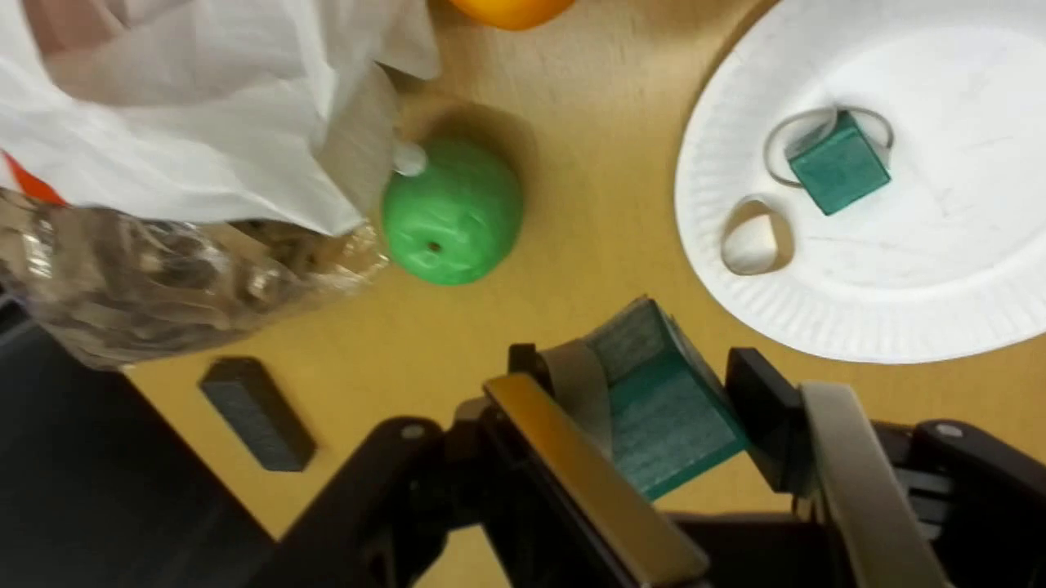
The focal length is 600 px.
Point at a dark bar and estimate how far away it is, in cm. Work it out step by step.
Position in the image: (257, 416)
Opposite edges: (216, 359), (305, 469)
Size in the image = √((305 − 216)² + (469 − 359)²) = 141 px
Actual size ≈ 13.8 cm
Depth = focal length × actual size ÷ size in the image = 600 × 13.8 ÷ 141 = 58.7 cm
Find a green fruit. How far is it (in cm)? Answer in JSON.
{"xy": [453, 216], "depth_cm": 32.0}
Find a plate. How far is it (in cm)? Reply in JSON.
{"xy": [940, 303], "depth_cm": 33.7}
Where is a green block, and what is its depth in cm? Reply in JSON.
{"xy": [678, 434], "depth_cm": 14.6}
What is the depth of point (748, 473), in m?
0.475
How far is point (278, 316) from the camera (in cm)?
41.9
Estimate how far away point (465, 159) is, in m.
0.329
